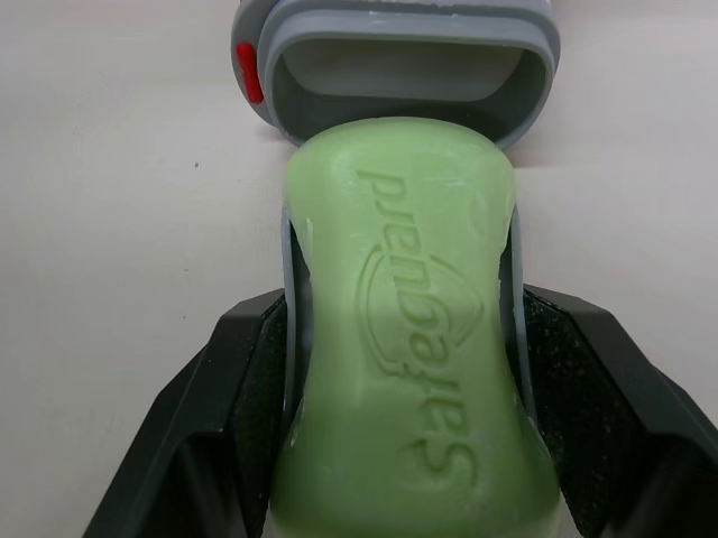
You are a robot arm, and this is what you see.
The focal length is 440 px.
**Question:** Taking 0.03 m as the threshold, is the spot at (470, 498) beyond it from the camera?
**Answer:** Yes.

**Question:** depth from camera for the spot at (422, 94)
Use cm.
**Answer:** 9.6 cm.

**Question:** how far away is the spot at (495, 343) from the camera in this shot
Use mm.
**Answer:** 75 mm.

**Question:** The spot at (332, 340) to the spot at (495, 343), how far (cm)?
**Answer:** 2.8 cm.

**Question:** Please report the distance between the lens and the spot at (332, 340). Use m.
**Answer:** 0.074 m.

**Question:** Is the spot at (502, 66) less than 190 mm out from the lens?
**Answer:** Yes.

